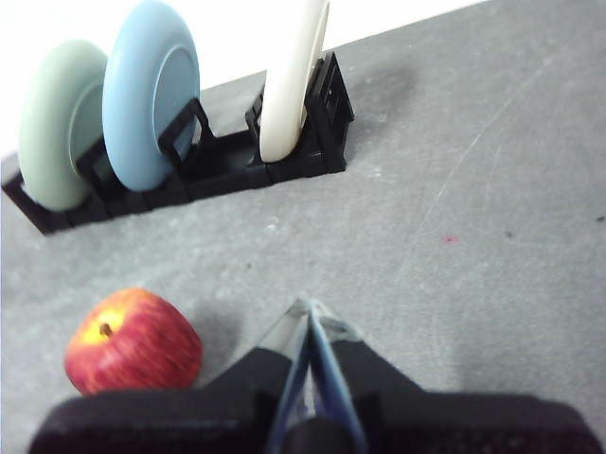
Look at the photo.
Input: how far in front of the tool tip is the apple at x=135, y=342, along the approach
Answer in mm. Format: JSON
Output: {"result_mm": 82}
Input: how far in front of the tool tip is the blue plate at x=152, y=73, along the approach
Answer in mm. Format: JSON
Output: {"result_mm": 305}
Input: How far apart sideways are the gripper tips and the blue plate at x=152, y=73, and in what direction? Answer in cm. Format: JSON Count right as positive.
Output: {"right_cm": -14.4}
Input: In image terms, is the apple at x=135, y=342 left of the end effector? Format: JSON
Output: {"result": true}
